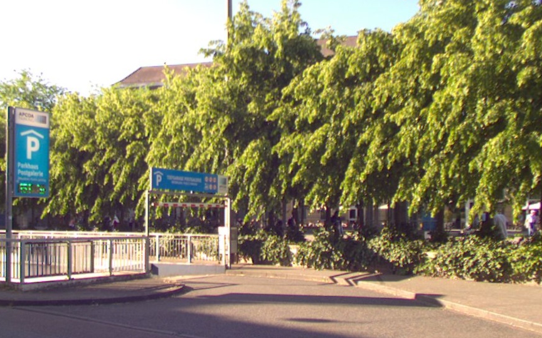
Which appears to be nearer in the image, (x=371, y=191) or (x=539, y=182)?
(x=539, y=182)

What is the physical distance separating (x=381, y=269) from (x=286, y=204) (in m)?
4.10

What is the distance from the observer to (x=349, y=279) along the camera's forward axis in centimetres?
1591

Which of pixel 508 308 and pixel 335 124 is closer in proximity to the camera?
pixel 508 308

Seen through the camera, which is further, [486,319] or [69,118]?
[69,118]

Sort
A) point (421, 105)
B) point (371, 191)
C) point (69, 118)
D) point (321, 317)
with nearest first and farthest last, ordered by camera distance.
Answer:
point (321, 317)
point (421, 105)
point (371, 191)
point (69, 118)

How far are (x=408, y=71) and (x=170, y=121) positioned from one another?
10261 millimetres

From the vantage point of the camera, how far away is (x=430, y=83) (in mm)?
15913

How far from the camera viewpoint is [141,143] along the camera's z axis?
25882mm

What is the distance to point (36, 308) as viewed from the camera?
1092cm

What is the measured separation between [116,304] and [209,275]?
800cm

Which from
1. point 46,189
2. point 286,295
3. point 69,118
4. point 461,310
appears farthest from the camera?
point 69,118

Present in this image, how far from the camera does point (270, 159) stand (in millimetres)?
19411

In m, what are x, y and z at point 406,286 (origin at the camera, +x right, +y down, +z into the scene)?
(2.87, 2.51, 14.14)

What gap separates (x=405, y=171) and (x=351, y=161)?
1.71 metres

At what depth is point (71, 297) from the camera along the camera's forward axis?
1176 centimetres

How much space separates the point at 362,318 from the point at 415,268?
267 inches

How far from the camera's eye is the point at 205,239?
76.7ft

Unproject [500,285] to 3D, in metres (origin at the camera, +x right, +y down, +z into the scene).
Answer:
(4.93, 2.51, 14.58)

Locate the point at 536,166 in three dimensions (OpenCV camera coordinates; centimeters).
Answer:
(567, -1, 1478)

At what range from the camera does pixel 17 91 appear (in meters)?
48.7

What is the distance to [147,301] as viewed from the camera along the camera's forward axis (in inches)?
480

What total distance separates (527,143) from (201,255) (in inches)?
510
